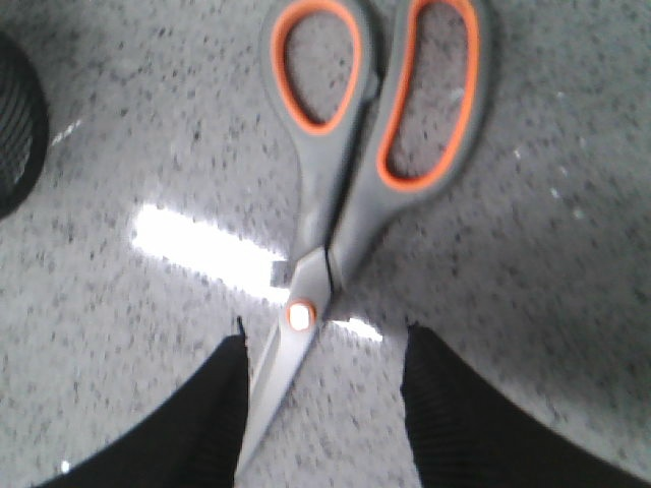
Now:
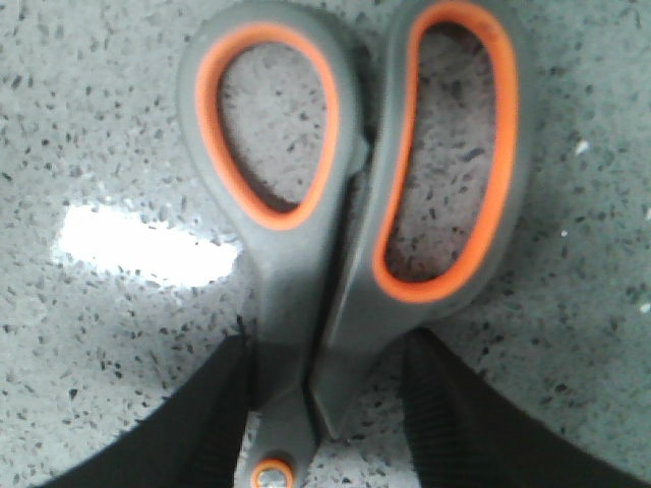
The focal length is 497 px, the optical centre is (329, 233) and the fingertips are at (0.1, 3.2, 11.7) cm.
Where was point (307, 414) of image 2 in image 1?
[327, 270]
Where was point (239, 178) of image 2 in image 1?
[294, 101]
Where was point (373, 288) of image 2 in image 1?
[375, 178]
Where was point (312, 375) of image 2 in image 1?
[332, 241]
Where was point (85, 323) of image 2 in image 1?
[187, 200]
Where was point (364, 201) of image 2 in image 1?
[374, 118]
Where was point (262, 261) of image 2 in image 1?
[304, 157]
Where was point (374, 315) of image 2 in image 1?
[375, 198]
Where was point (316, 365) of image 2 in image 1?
[334, 234]
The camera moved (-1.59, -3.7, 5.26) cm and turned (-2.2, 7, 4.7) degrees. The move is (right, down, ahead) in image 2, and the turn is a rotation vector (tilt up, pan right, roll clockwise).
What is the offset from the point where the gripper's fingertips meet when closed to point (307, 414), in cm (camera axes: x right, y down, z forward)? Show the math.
In image 1: (327, 270)
Lens distortion: small
With the camera's turn undone = (327, 270) rotated by (2.2, -7, -4.7) degrees = (268, 254)
Parallax in y = 254 - 414 = -160 px
Pixels from centre = 254 - 233 = 21 px
Depth = (focal length · move down - pixels from centre · move ahead) / parallax = (497 · (-3.7) - 21 · 5.26) / (-160) = (-1838.9 - 110.46) / (-160) = -1949.36 / (-160) = 12.2 cm
Right of the camera = (x - centre x) · depth / focal length = (307 - 329) · 12.2 / 497 = -0.5 cm
Down from the camera = (y - centre y) · depth / focal length = (414 - 233) · 12.2 / 497 = 4.4 cm
From the fingertips = (right, down, depth) - fingertips = (-0.5, 4.4, 12.2) - (0.1, 3.2, 11.7) = (-0.6, 1.2, 0.5) cm
Between the fingers? maybe
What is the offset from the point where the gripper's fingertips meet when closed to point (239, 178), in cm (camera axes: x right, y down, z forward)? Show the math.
In image 1: (294, 101)
Lens distortion: small
With the camera's turn undone = (294, 101) rotated by (2.2, -7, -4.7) degrees = (220, 84)
Parallax in y = 84 - 178 = -94 px
Pixels from centre = 84 - 233 = -149 px
Depth = (focal length · move down - pixels from centre · move ahead) / parallax = (497 · (-3.7) - (-149) · 5.26) / (-94) = (-1838.9 - (-783.74)) / (-94) = -1055.16 / (-94) = 11.2 cm
Right of the camera = (x - centre x) · depth / focal length = (239 - 329) · 11.2 / 497 = -2.0 cm
Down from the camera = (y - centre y) · depth / focal length = (178 - 233) · 11.2 / 497 = -1.2 cm
From the fingertips = (right, down, depth) - fingertips = (-2.0, -1.2, 11.2) - (0.1, 3.2, 11.7) = (-2.1, -4.4, -0.5) cm
Between the fingers? no
